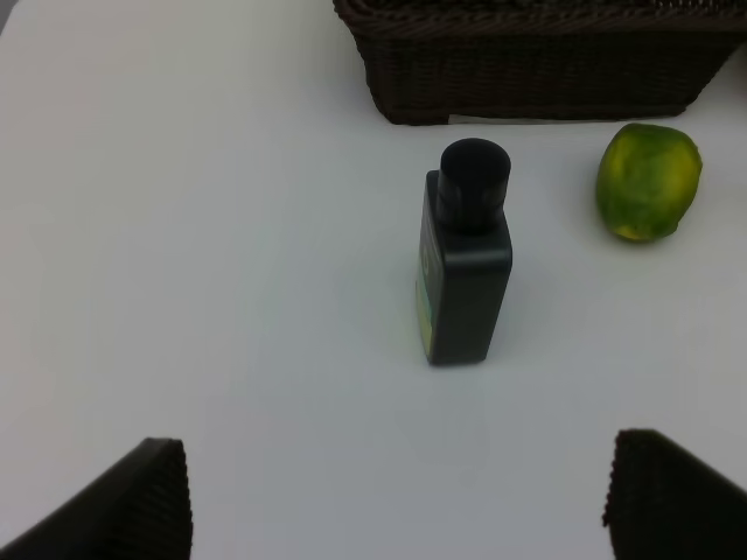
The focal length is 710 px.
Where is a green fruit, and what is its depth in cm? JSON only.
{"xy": [651, 163], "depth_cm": 43.5}
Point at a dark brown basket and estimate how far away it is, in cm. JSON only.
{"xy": [488, 58], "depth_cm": 47.1}
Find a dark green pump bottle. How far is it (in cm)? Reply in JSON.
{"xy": [465, 239], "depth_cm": 33.6}
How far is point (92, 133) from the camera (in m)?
0.523
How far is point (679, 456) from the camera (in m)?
0.107
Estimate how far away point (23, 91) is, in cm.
54.8
